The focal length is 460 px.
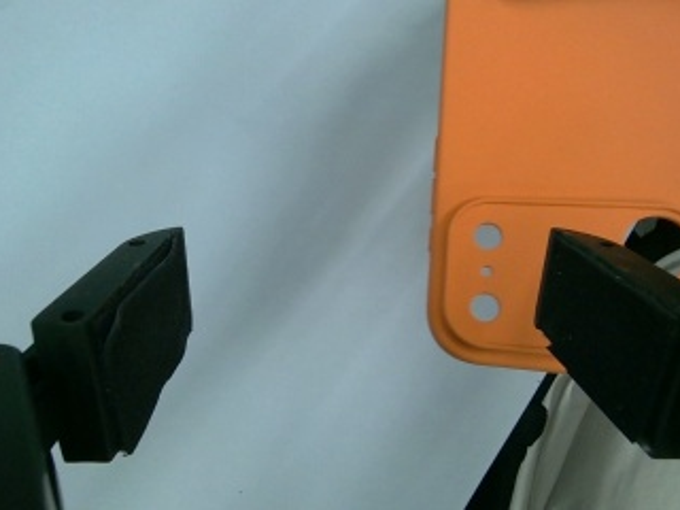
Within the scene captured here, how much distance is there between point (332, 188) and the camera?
25.7 cm

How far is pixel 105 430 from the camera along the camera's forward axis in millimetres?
71

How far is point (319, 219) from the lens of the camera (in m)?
0.25

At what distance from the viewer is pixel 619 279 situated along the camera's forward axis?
0.08 meters

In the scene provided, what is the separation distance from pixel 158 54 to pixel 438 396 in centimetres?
24.1

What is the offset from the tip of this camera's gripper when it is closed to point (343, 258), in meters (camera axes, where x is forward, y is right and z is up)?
(0.140, -0.007, 0.000)

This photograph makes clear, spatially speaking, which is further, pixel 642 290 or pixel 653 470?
pixel 653 470

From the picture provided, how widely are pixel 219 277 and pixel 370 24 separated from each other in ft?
0.57

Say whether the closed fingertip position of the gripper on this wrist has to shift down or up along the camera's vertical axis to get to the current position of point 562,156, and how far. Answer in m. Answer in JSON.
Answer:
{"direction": "up", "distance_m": 0.031}

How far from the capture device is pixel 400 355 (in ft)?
0.82

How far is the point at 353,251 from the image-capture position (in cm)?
25.4

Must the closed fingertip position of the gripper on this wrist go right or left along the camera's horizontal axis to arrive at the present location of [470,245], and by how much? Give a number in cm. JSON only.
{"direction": "right", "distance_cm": 2.8}

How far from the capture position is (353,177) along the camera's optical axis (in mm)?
260

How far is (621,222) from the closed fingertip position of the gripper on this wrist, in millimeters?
70

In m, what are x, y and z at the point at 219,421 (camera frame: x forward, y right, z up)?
(0.227, -0.059, -0.083)

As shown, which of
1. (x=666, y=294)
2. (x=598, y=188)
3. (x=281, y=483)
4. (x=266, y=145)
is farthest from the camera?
(x=266, y=145)

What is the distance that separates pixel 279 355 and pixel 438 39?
0.21m

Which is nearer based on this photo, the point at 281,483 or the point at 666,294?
the point at 666,294

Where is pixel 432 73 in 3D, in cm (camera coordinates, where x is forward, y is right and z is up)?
(28.0, 5.6, 11.0)

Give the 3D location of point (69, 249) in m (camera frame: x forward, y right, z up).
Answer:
(0.225, -0.134, 0.003)

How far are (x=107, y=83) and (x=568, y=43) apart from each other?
0.22m

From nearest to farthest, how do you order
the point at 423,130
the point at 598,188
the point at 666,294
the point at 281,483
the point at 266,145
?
the point at 666,294 → the point at 598,188 → the point at 281,483 → the point at 266,145 → the point at 423,130

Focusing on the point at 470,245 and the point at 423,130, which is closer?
the point at 470,245

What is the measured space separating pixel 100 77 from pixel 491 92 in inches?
8.04

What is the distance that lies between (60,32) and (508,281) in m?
0.26

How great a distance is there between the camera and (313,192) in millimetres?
254

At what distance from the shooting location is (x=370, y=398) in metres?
0.24
